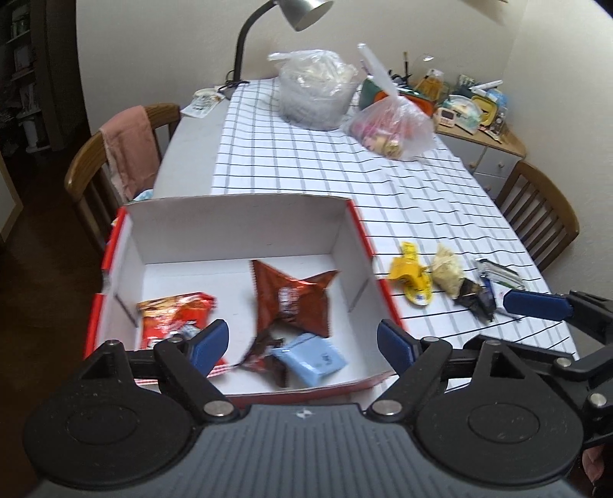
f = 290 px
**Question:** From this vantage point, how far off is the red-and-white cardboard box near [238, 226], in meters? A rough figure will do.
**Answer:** 0.35 meters

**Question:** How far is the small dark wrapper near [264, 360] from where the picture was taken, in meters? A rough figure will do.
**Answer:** 0.27 meters

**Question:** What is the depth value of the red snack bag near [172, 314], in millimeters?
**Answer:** 288 millimeters

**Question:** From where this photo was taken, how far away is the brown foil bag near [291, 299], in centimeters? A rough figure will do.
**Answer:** 30 centimeters

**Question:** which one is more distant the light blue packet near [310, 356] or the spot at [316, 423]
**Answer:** The light blue packet near [310, 356]

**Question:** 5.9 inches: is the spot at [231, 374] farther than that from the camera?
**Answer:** Yes

